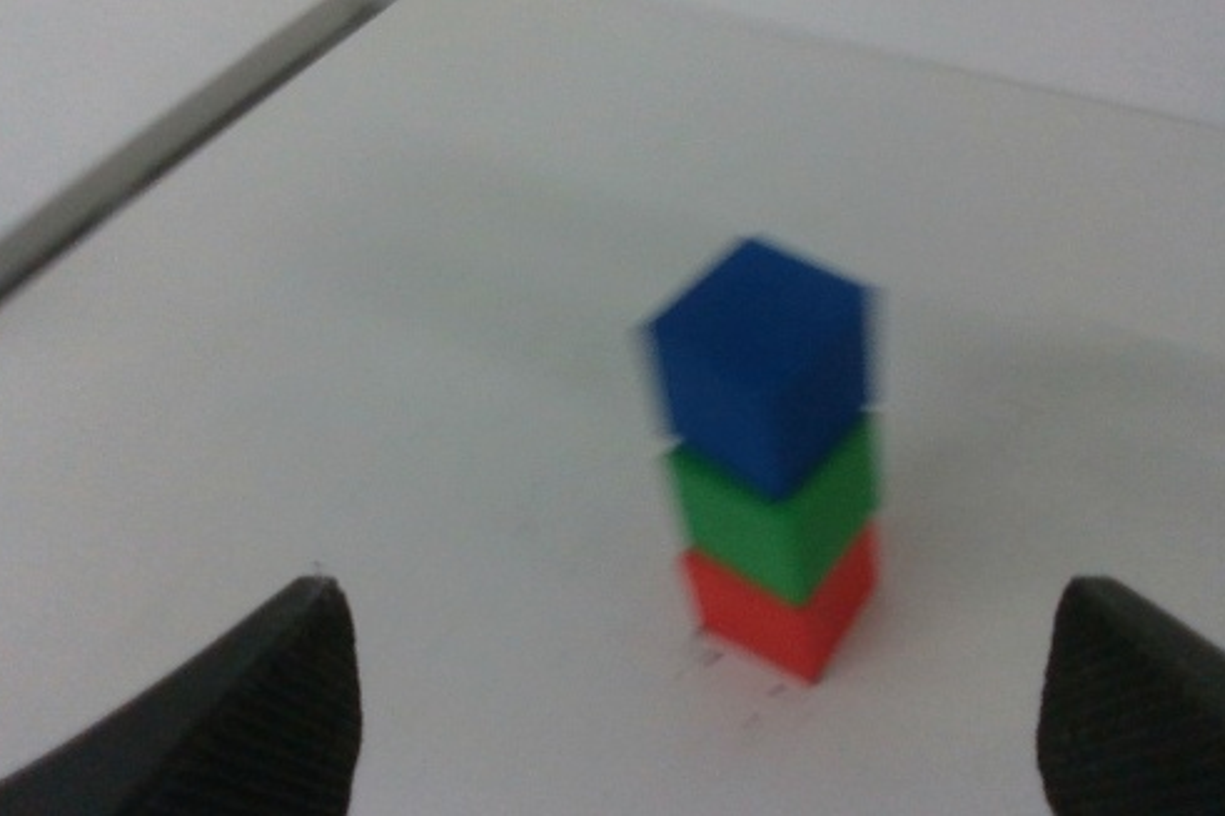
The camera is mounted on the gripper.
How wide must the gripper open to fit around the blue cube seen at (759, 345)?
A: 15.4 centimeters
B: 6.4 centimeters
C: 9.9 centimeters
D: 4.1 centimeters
B
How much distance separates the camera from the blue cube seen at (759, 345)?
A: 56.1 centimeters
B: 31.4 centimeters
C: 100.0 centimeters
B
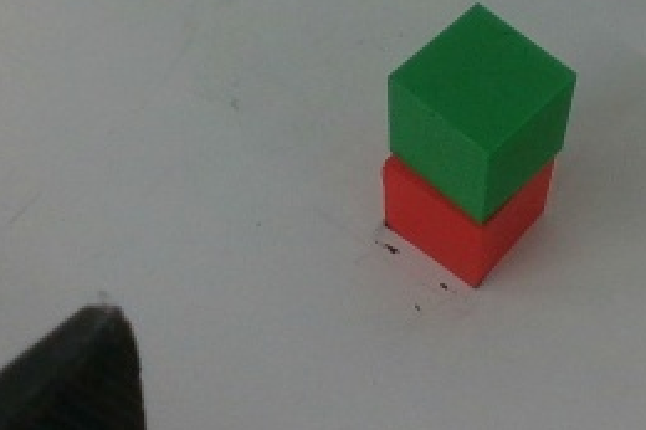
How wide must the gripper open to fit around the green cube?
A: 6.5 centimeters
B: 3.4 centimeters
A
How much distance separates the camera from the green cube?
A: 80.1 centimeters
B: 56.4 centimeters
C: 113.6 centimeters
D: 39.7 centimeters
D
